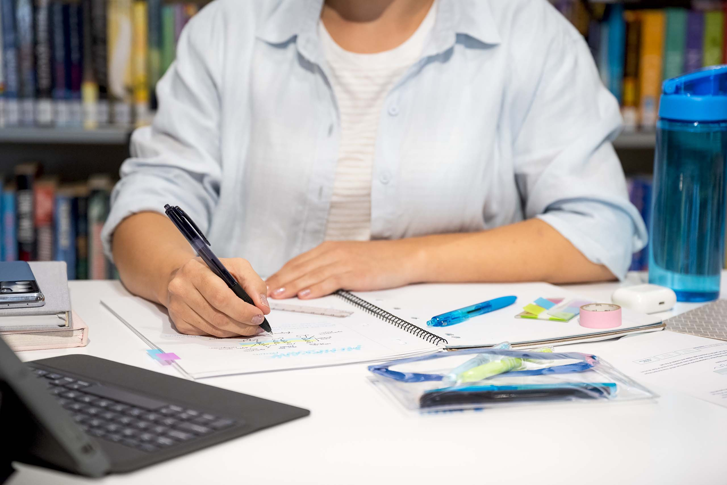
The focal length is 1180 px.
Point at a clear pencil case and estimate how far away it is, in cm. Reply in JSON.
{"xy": [504, 379], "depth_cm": 92.8}
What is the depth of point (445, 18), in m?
1.488
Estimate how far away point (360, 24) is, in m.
1.511
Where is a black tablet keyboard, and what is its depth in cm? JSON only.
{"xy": [130, 414], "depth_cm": 84.0}
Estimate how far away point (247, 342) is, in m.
1.035
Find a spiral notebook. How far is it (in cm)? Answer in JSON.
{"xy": [359, 331], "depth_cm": 106.8}
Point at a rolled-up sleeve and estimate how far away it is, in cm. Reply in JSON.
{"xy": [577, 158], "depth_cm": 139.7}
